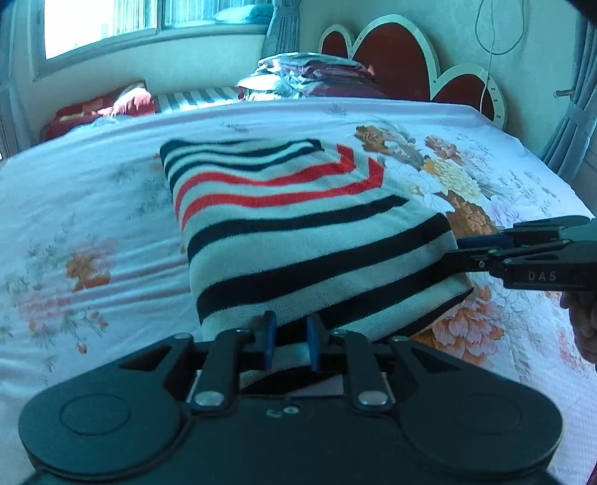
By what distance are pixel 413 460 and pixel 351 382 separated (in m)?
0.03

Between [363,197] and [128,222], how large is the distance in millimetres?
244

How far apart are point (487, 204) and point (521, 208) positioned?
0.11m

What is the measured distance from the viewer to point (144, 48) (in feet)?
3.97

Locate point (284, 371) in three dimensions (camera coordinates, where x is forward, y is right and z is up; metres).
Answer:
(0.145, -0.004, -0.066)

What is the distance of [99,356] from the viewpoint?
0.15 metres

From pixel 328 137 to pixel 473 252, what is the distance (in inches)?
12.95

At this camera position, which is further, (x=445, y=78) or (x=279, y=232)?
(x=445, y=78)

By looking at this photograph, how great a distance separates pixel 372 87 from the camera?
1071 millimetres

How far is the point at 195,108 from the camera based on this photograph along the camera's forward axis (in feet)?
1.56

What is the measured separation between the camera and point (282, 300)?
165 mm

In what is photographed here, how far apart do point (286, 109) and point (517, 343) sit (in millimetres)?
543

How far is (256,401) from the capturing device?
0.197 ft

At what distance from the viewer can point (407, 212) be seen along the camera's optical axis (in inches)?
9.36

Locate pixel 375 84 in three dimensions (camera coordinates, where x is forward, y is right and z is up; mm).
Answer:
(1108, 397, 805)

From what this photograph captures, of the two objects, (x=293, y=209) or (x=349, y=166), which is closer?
(x=293, y=209)

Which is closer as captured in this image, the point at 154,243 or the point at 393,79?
the point at 154,243

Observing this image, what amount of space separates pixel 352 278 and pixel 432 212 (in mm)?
114

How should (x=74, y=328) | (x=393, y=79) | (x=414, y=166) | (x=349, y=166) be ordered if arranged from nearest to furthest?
(x=74, y=328) → (x=349, y=166) → (x=414, y=166) → (x=393, y=79)

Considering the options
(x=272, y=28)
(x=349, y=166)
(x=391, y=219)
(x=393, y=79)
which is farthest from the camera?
(x=272, y=28)

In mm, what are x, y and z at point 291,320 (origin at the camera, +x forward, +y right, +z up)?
(157, 0, -39)

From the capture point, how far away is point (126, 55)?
3.865ft

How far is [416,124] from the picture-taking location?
0.57m
